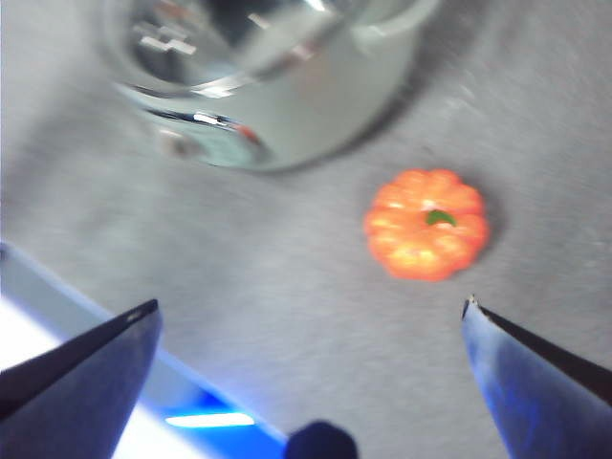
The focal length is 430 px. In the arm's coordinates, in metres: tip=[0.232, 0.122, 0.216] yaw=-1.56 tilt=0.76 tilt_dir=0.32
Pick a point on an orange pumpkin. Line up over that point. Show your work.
Orange pumpkin: pixel (426, 224)
Going straight down, the gripper lands at: (387, 354)
Error right in the image ≈ 0.036 m
Error up in the image ≈ 0.081 m
Image right, in the arm's axes = (cos(yaw), sin(yaw)) = (cos(-1.56), sin(-1.56)) = (0.011, -1.000)
Image up, in the arm's axes = (-sin(yaw), cos(yaw)) = (1.000, 0.011)
Move = error right × image right + error up × image up = 0.036 × (0.011, -1.000) + 0.081 × (1.000, 0.011) = (0.081, -0.035) m
Goal = tip + move = (0.232, 0.122) + (0.081, -0.035) = (0.313, 0.087) m
Length of the move = √(0.081² + (-0.035)²) = 0.088 m
Already lined up (within 0.02 m)? 0.088 ≥ 0.02, so no
